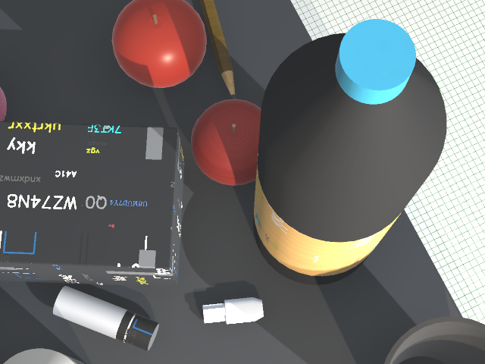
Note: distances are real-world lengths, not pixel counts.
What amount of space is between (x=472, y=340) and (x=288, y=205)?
17.8 centimetres

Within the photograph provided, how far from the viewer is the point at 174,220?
0.60m

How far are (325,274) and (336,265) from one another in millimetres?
30

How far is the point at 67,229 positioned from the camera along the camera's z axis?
58.1 cm

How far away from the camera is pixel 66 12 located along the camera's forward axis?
2.314 ft

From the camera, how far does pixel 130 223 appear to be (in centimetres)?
58.2

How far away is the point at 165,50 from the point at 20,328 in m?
0.22

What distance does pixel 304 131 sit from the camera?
0.41m

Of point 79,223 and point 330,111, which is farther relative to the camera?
point 79,223

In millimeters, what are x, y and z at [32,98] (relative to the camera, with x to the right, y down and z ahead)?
(-155, -61, 688)

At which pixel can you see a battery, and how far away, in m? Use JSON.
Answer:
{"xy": [105, 318], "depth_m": 0.626}

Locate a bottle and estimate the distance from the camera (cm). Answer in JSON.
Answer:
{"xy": [342, 149], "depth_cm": 40.2}

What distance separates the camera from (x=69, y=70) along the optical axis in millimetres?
693

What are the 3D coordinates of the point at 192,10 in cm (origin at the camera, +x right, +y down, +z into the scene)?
(-3.5, -12.0, 65.2)

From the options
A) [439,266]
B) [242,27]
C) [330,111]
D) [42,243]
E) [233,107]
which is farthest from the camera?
[439,266]

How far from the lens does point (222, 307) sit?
0.64 m

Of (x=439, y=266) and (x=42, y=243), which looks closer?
(x=42, y=243)

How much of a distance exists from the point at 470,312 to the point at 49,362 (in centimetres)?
107.9

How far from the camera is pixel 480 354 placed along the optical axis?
58.1cm
